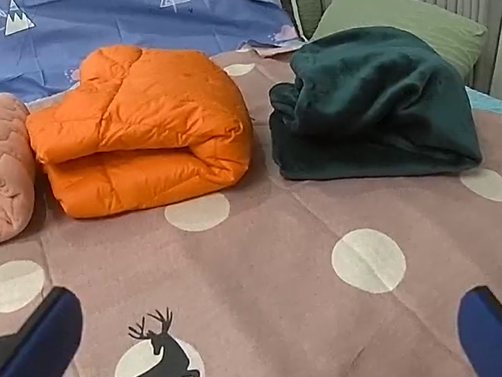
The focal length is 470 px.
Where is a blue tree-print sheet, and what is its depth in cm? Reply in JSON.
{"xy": [43, 12], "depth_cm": 110.6}
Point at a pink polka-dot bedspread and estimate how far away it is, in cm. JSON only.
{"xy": [268, 283], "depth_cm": 37.7}
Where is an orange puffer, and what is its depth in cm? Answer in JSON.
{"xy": [144, 140], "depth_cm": 45.3}
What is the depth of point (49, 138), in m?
0.436
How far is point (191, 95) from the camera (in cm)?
49.7
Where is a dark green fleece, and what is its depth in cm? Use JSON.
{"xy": [377, 114], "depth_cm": 48.1}
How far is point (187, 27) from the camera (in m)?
1.278
